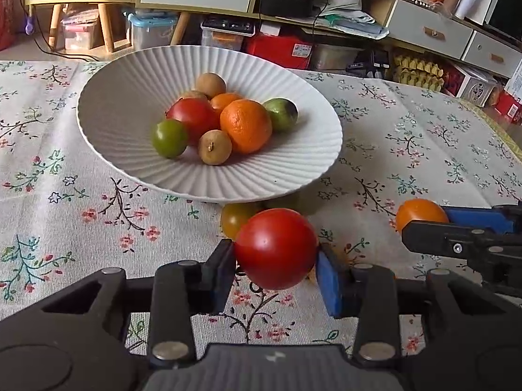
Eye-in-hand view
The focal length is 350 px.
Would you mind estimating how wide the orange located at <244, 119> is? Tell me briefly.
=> The orange located at <244, 119> is approximately 0.034 metres in width.
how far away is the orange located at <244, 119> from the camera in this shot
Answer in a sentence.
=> The camera sees the orange located at <244, 119> at a depth of 0.253 metres.
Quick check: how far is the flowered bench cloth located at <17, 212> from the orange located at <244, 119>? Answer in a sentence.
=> Going straight from the flowered bench cloth located at <17, 212> to the orange located at <244, 119> covers 0.176 metres.
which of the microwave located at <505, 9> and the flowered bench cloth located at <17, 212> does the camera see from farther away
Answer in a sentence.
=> Of the microwave located at <505, 9> and the flowered bench cloth located at <17, 212>, the camera is farther from the microwave.
